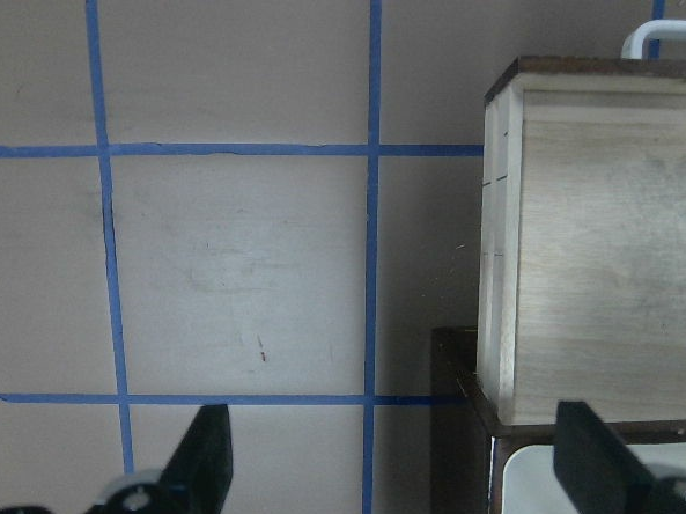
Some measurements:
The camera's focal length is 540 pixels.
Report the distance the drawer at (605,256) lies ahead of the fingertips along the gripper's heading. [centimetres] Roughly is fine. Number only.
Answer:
23
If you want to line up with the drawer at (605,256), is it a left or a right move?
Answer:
right
